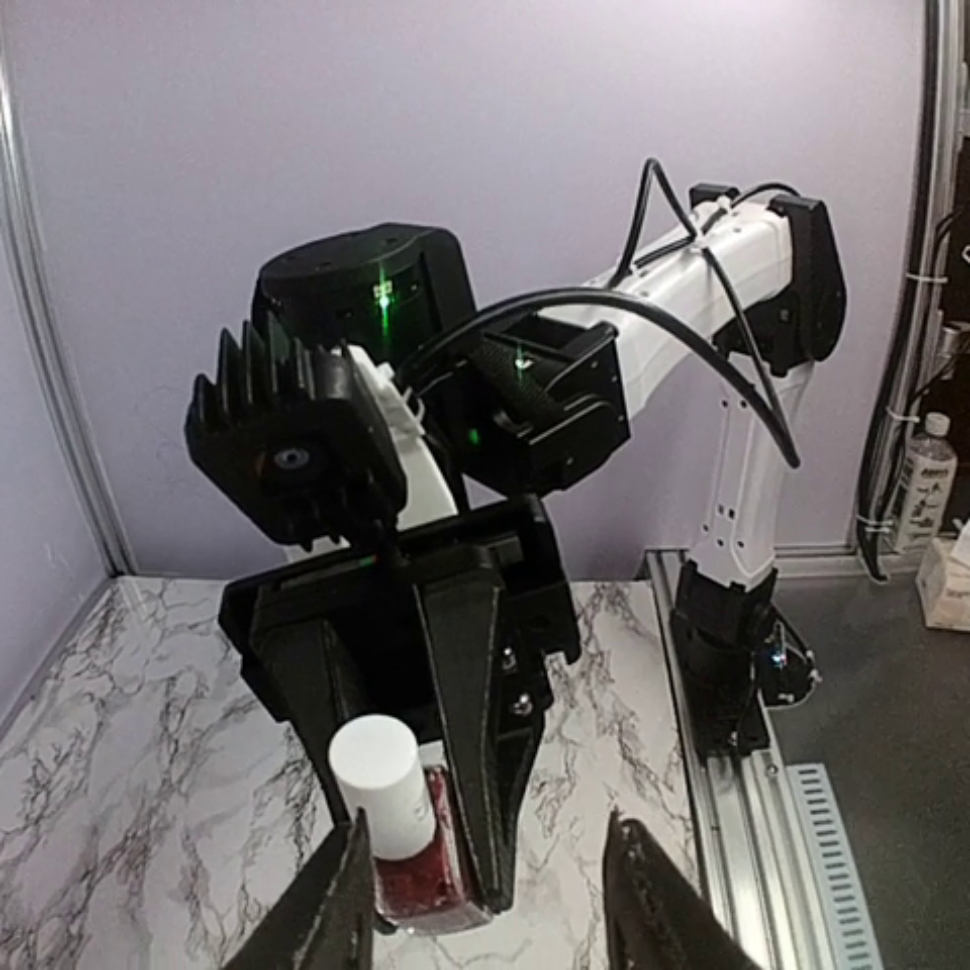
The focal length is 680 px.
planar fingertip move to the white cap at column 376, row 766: Left: 1.9 cm and up: 0.0 cm
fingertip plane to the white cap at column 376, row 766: 1.8 cm
